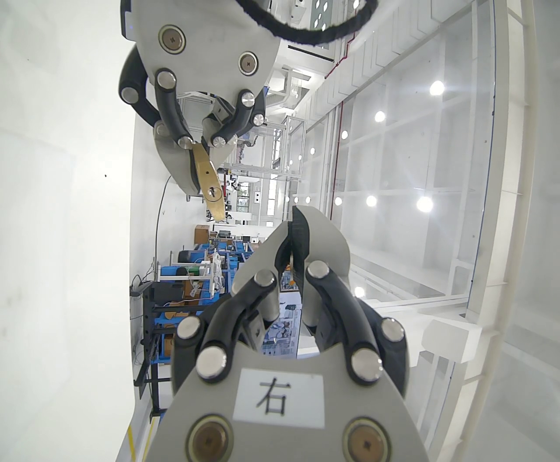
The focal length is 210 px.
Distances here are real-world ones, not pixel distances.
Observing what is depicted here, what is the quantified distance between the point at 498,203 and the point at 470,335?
5.999 feet

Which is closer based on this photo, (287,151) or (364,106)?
(287,151)

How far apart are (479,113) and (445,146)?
0.60 meters

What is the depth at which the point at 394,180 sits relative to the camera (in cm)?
401.3

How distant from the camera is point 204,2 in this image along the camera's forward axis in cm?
8.8

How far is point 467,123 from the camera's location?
2690 millimetres

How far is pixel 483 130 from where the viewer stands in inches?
97.69

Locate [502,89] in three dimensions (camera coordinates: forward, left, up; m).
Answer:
(1.946, -2.314, 1.426)

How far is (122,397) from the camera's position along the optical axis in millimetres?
396

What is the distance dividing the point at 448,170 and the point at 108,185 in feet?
12.73

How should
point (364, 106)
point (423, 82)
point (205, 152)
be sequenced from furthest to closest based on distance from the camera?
1. point (364, 106)
2. point (423, 82)
3. point (205, 152)

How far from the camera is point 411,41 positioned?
3284mm

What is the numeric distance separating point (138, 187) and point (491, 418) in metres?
6.58

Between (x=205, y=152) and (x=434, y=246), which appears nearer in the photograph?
(x=205, y=152)

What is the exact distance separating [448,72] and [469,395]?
5.57 metres

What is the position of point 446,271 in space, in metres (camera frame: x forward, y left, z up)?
(3.079, -2.498, -0.735)

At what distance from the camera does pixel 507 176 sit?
80.87 inches

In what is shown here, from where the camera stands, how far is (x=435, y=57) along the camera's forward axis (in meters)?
3.08

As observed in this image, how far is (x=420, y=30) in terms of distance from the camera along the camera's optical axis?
3025 mm

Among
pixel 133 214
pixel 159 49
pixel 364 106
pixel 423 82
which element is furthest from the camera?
pixel 364 106

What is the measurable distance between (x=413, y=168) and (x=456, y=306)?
232.6 cm

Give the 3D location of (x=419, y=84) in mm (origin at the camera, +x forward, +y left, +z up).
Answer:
(3409, -2372, 2406)

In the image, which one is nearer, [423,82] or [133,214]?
[133,214]
